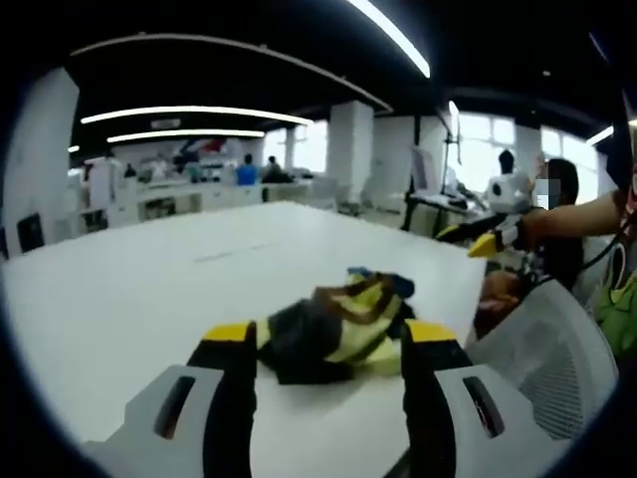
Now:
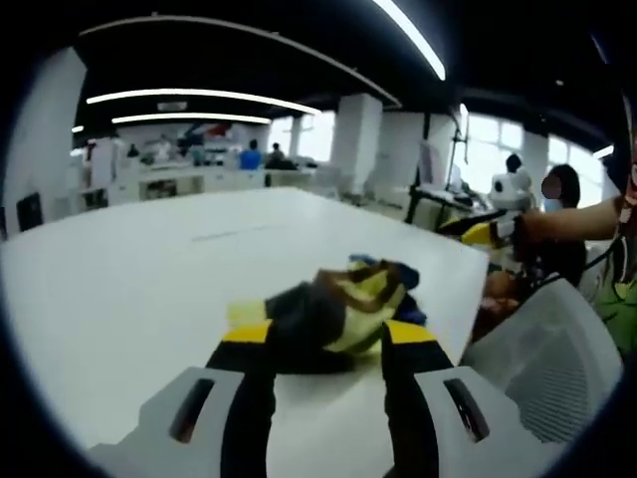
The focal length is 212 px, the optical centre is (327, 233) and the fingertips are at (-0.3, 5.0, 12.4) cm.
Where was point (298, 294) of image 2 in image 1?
[296, 312]
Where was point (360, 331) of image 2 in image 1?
[357, 342]
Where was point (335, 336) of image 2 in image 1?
[333, 348]
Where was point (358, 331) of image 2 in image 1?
[355, 343]
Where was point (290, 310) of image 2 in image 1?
[288, 328]
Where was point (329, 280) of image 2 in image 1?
[326, 296]
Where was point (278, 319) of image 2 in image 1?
[277, 336]
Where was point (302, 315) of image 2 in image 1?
[301, 332]
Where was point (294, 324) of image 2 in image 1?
[294, 340]
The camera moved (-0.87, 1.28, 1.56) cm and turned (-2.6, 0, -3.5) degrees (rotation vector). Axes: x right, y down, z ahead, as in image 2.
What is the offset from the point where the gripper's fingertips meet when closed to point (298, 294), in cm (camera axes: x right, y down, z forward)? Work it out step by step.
Match in image 1: (296, 312)
Lens distortion: small
Without the rotation = (296, 312) rotated by (2.6, 0, 3.5) degrees = (292, 299)
Parallax in x = 292 - 298 = -6 px, too small to triangulate
Depth by eye ≈ 21.0 cm
Right of the camera ≈ -3.0 cm
Down from the camera ≈ 6.2 cm
Offset = (right, down, depth) - fingertips = (-3.0, 6.2, 21.0) - (-0.3, 5.0, 12.4) = (-2.7, 1.2, 8.6) cm
Between the fingers? no
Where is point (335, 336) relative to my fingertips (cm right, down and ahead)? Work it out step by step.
Match in image 1: (333, 348)
Lens distortion: too large to triangulate
Depth by eye ≈ 18.1 cm
Right of the camera ≈ 0.8 cm
Down from the camera ≈ 9.6 cm
Offset = (right, down, depth) - fingertips = (0.8, 9.6, 18.1) - (-0.3, 5.0, 12.4) = (1.1, 4.6, 5.7) cm
Between the fingers? no
